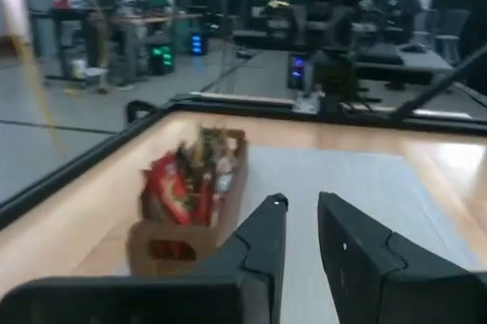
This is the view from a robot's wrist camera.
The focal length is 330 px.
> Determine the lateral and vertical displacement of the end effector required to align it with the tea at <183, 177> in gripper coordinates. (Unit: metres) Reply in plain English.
To line the gripper up with the tea at <183, 177> in its own frame, it should move 0.092 m left and 0.084 m down.
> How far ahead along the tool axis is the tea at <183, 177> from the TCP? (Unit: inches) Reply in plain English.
Counting only the direction the gripper points, the tea at <183, 177> is ahead of the jaw tips by 7.5 in.
